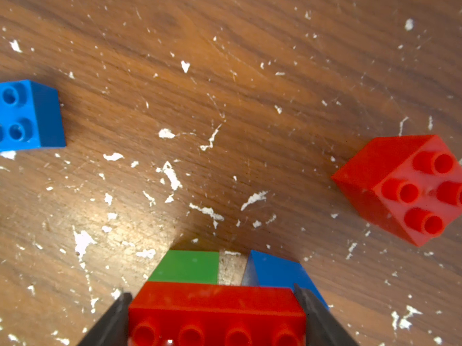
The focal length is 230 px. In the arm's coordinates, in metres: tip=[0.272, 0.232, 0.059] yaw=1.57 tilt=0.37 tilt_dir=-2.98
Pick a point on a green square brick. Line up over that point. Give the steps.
Green square brick: at (193, 267)
Spot straight below the gripper: (209, 306)
Offset right in the picture ≈ -0.009 m
Offset up in the picture ≈ 0.006 m
Picture right, in the arm's axes = (cos(yaw), sin(yaw)) = (cos(1.57), sin(1.57)) = (0.001, 1.000)
Picture up, in the arm's axes = (-sin(yaw), cos(yaw)) = (-1.000, 0.001)
Move = offset right × picture right + offset up × picture up = -0.009 × (0.001, 1.000) + 0.006 × (-1.000, 0.001) = (-0.006, -0.009) m
Target = tip + move = (0.272, 0.232) + (-0.006, -0.009) = (0.266, 0.223) m
Distance to move = √((-0.006)² + (-0.009)²) = 0.011 m
Lined up to begin with (within 0.02 m)? 0.011 < 0.02, so yes
